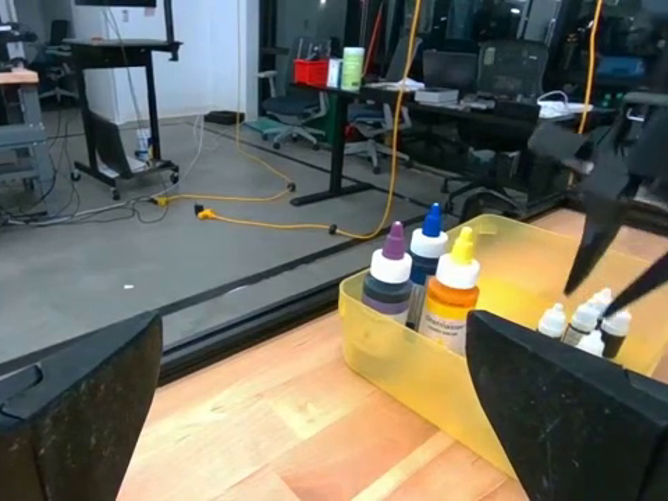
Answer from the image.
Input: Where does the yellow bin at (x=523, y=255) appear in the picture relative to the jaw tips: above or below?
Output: Above.
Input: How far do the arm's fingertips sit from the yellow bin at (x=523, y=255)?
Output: 43cm.
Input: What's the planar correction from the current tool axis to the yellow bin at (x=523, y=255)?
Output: Right by 25cm, down by 10cm.
